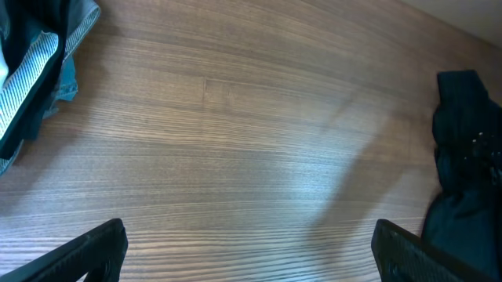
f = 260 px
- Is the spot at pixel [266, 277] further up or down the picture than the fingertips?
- down
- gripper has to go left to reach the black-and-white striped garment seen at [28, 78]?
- yes
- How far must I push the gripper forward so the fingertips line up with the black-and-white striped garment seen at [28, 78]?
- 157 millimeters
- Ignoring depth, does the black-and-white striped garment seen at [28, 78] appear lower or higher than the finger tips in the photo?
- higher
